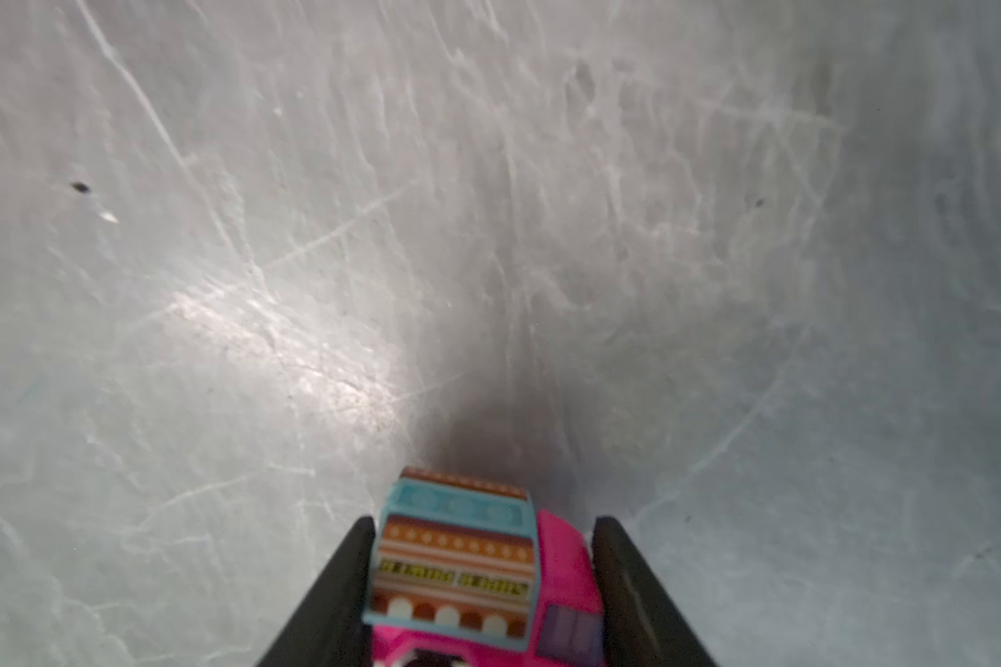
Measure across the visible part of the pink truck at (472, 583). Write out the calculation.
Real size ≈ 4.0 cm
Edges: (368, 583), (595, 583)
Size in the image = 595 - 368 = 227 px
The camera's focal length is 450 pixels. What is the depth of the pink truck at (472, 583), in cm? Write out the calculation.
Depth = focal length · real size / size in the image = 450 · 4.0 / 227 = 7.9 cm
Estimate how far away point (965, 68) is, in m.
0.096
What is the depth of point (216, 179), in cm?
10.3
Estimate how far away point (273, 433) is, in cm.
11.4
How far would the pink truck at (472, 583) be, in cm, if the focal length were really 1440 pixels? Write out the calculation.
Depth = focal length · real size / size in the image = 1440 · 4.0 / 227 = 25.4 cm
